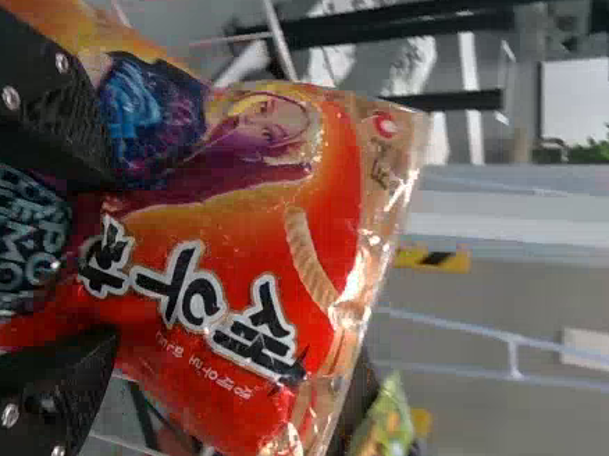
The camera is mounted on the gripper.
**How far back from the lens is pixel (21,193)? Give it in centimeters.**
about 16.2 centimeters

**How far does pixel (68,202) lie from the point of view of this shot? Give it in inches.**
about 6.5 inches

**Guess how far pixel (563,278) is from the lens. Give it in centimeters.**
about 165.7 centimeters

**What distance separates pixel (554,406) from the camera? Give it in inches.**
about 54.2 inches

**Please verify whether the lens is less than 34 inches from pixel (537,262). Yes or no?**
no

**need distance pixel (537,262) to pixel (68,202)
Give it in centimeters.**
about 177.6 centimeters

